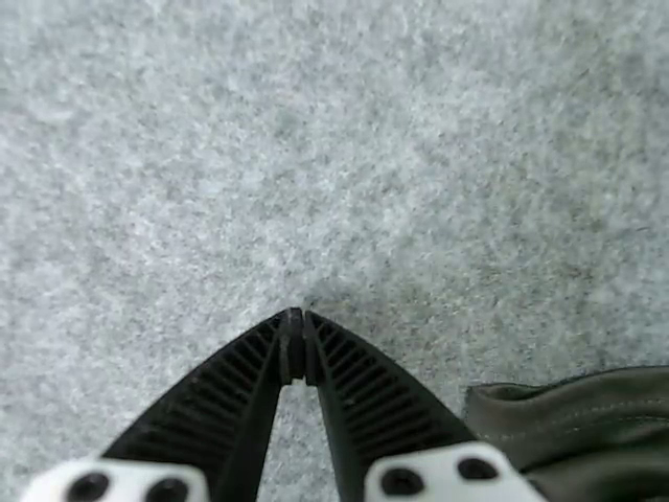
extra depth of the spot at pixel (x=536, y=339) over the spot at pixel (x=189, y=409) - 4.6 centimetres.
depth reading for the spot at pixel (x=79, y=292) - 12.9 centimetres.
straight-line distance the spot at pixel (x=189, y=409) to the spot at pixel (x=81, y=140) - 7.2 centimetres.
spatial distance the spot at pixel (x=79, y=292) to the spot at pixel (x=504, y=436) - 12.5 centimetres.
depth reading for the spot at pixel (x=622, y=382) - 13.6 centimetres.
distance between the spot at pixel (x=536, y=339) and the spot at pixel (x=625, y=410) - 3.4 centimetres.
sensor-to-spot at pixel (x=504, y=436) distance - 13.6 centimetres.
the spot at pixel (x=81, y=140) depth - 11.8 centimetres.
